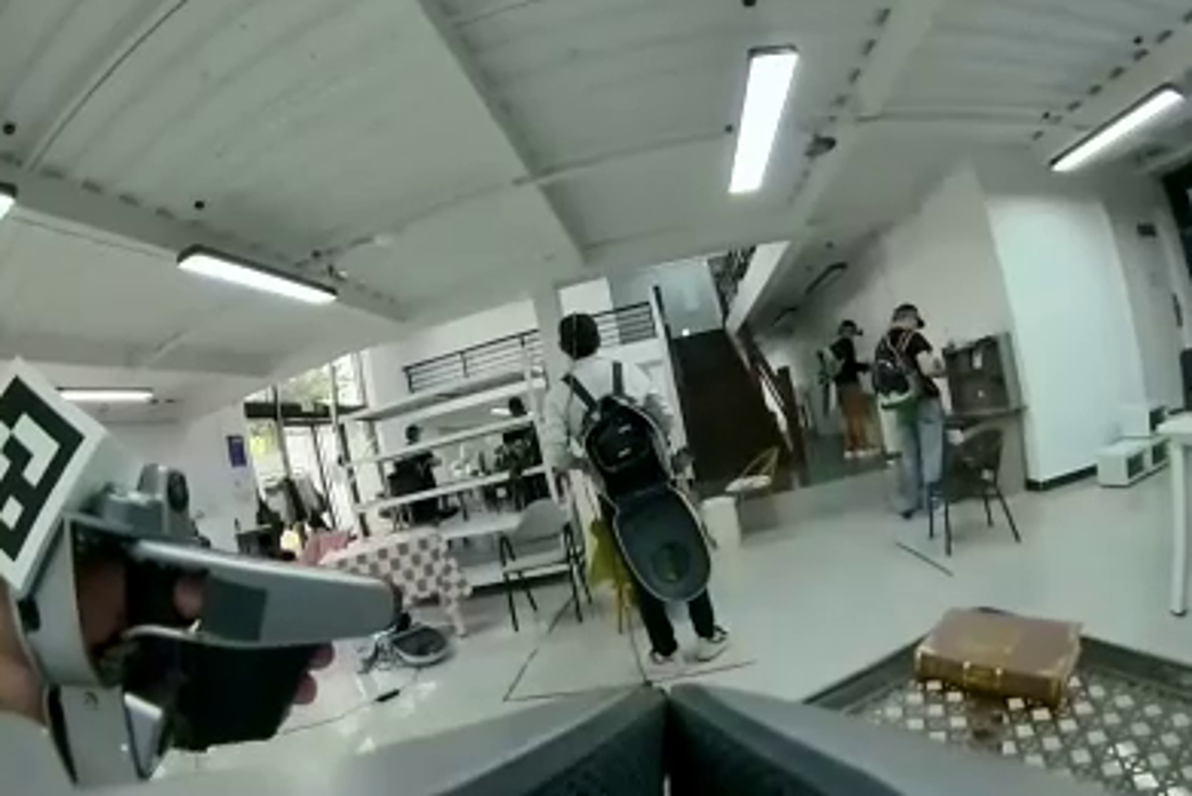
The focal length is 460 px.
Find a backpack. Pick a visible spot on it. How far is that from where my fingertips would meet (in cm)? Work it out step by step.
Where the fingertips would meet: at (638, 677), depth ≈ 10.7 cm
Backpack: at (620, 434), depth ≈ 172.8 cm
Forward = object depth − fingertip depth = 172.8 − 10.7 = 162.1 cm
Right of the fingertips ≈ -17.0 cm
Down from the fingertips ≈ -15.3 cm
Distance = √(forward² + right² + down²) = √(162.1² + (-17.0)² + (-15.3)²) = 163.7 cm
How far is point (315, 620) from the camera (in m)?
0.157
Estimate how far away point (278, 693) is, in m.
0.161
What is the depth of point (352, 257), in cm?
287.3
